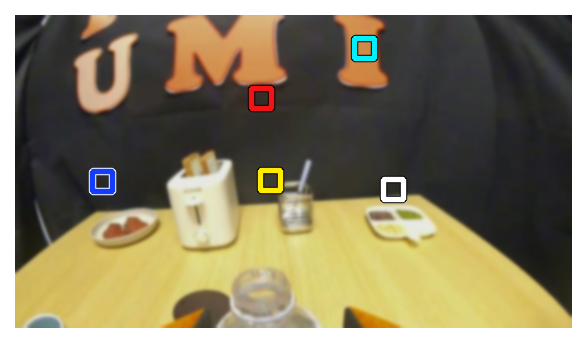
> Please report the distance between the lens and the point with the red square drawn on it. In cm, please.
About 67.5 cm.
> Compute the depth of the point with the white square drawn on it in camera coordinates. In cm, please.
Close to 75.5 cm.
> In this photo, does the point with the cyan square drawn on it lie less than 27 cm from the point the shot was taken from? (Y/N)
N.
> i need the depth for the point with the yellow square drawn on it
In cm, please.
Roughly 73.0 cm from the viewpoint.
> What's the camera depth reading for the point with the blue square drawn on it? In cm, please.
Its depth is about 73.6 cm.
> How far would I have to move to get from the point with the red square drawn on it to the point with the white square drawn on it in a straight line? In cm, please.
Around 49.5 cm, point to point.
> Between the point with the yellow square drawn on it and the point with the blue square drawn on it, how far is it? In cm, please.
Best guess: 61.5 cm.
